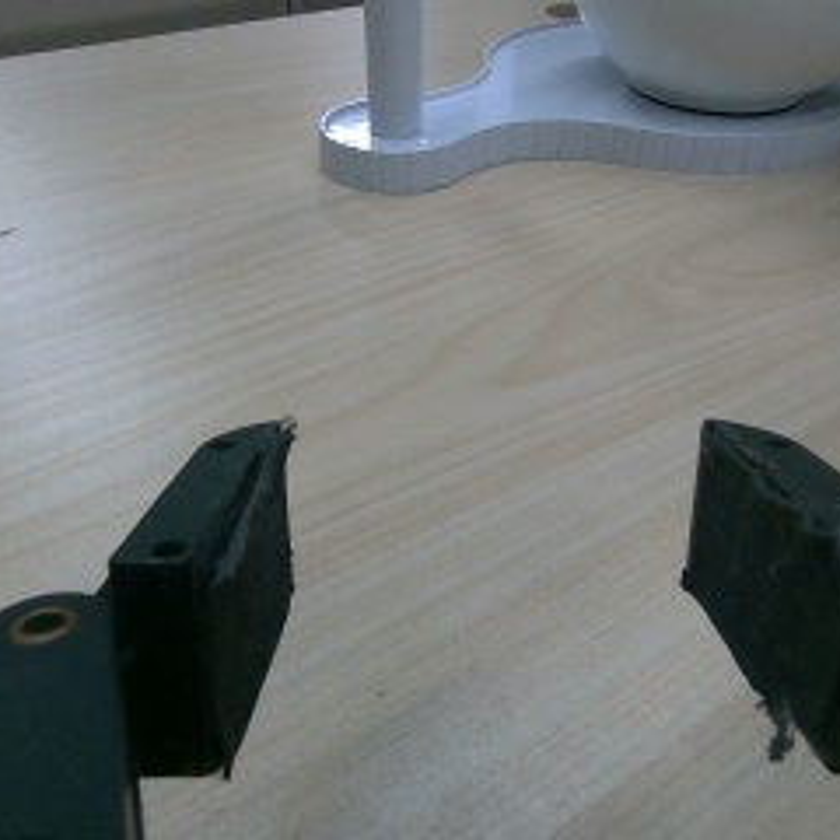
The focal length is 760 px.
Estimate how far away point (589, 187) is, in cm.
28.2
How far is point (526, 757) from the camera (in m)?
0.12
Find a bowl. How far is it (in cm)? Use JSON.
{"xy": [726, 57], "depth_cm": 27.2}
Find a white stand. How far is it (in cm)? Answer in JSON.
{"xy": [551, 106], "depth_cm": 30.5}
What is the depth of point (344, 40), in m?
0.42
